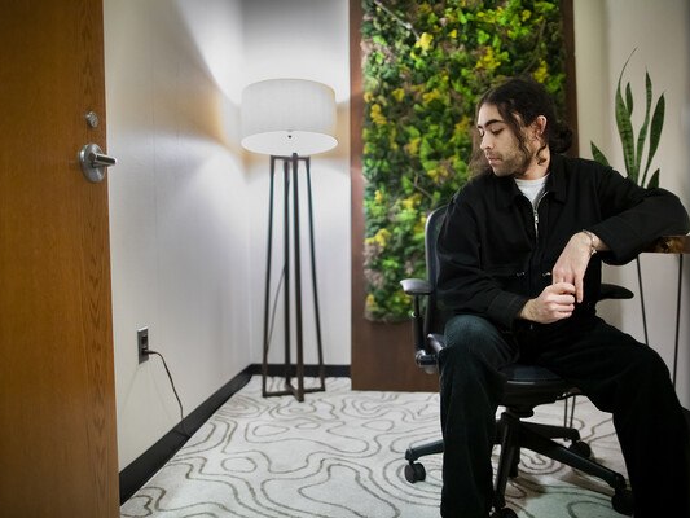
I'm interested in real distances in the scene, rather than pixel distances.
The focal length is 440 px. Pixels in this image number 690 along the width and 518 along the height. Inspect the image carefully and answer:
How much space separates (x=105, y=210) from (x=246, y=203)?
1.73 metres

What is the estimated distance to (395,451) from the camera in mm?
1696

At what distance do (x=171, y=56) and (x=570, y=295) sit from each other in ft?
5.66

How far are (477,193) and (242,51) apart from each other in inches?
80.5

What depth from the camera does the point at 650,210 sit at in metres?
1.13

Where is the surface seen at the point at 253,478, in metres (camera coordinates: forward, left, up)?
(1.50, 0.31, -0.74)

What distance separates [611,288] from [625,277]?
101 centimetres

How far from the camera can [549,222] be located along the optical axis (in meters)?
1.31

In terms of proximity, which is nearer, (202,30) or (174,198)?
(174,198)

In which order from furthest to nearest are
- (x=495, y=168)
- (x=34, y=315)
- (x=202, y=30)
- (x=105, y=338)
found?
1. (x=202, y=30)
2. (x=495, y=168)
3. (x=105, y=338)
4. (x=34, y=315)

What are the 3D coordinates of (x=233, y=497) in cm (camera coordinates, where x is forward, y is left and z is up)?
(137, 34, -74)

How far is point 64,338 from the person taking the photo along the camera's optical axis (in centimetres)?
93

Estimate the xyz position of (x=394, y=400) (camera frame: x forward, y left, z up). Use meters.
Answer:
(2.32, -0.26, -0.74)

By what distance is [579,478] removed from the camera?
146cm

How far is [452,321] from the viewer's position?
1.24m

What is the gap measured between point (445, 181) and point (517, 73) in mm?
676

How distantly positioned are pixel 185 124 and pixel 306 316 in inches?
52.9

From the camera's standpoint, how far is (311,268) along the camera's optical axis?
108 inches

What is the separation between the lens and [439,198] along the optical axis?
2394 millimetres

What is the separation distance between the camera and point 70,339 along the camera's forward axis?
37.3 inches

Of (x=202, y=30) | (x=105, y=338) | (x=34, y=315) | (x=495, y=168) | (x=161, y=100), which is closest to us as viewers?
(x=34, y=315)

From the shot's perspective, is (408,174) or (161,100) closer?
(161,100)

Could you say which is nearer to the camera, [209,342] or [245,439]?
[245,439]
